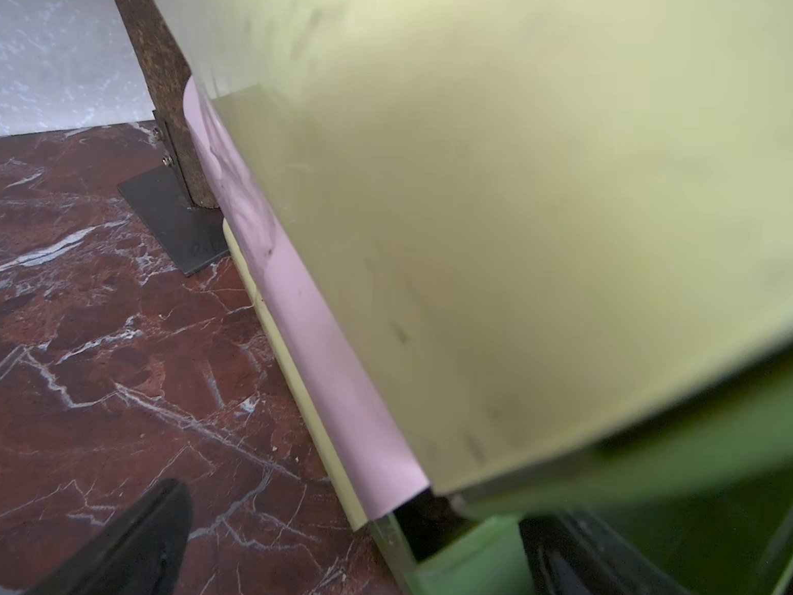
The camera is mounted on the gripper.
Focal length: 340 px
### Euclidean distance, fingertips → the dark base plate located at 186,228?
Roughly 11.2 in.

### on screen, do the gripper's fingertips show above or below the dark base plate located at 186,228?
Below.

